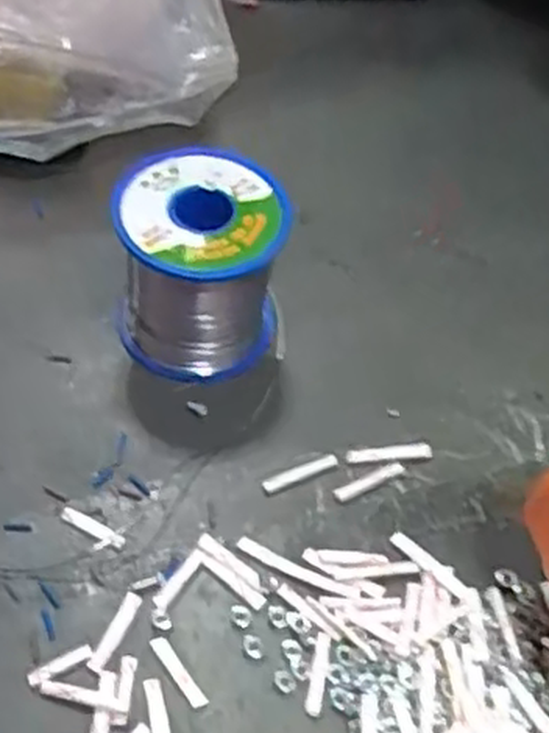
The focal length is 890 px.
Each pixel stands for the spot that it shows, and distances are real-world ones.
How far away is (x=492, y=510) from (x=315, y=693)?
0.104 metres

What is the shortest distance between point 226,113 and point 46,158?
0.349 ft

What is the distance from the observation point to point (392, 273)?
16.41 inches

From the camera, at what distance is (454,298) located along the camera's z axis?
413 mm

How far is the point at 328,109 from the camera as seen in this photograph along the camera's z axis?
0.509 m

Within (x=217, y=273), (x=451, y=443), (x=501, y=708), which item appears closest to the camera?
(x=501, y=708)

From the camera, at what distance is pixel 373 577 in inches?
12.60

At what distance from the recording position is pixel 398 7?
0.558 meters

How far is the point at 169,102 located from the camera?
42.1cm

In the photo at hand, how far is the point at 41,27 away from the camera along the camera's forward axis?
391 mm

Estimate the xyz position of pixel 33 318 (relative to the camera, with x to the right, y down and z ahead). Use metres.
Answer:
(-0.103, -0.019, 0.380)

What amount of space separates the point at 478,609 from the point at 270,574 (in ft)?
0.245

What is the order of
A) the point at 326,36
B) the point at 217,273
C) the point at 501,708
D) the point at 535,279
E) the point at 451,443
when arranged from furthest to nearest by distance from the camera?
1. the point at 326,36
2. the point at 535,279
3. the point at 451,443
4. the point at 217,273
5. the point at 501,708

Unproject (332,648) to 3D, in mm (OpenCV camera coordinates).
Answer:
(20, 98, 301)

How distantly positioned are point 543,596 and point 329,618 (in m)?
0.080

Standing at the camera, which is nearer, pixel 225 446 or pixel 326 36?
pixel 225 446

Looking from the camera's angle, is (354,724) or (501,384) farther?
(501,384)

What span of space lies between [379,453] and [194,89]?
0.607 ft

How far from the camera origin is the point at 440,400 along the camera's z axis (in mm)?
379

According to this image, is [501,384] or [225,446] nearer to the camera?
[225,446]

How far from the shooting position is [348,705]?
0.288 metres

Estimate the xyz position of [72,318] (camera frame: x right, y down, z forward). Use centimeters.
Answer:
(-8.7, -1.9, 38.3)

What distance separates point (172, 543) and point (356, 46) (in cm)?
33.7
